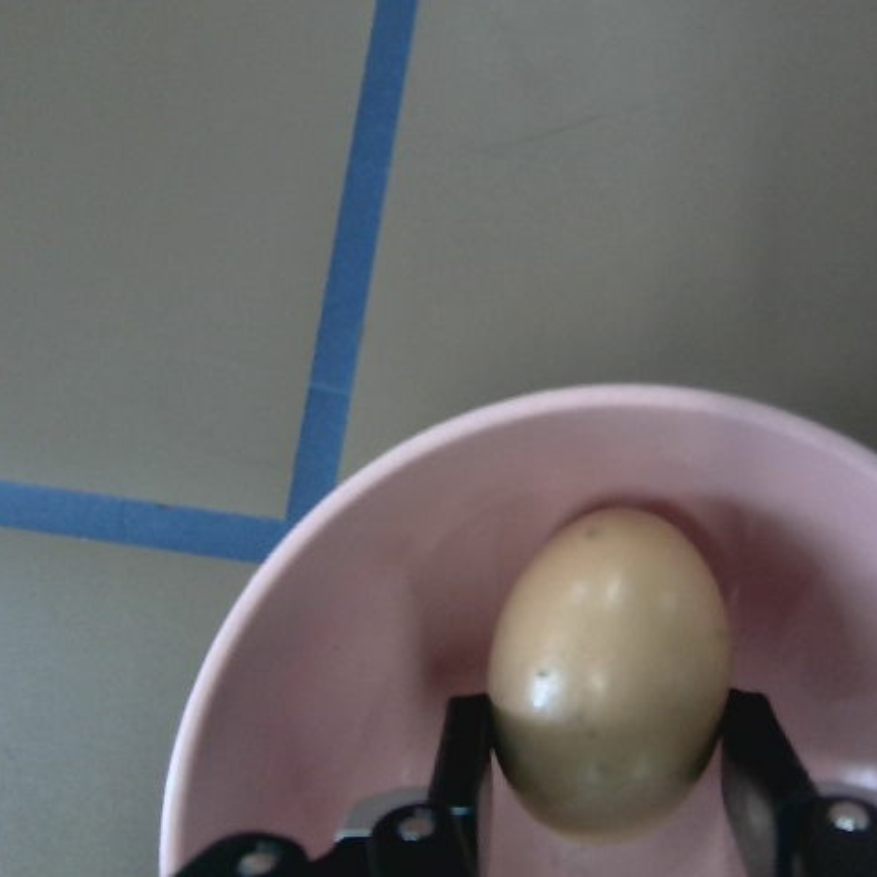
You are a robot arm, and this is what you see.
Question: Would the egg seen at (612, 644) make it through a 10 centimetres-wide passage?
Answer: yes

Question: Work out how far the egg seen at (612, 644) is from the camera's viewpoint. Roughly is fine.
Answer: 14 centimetres

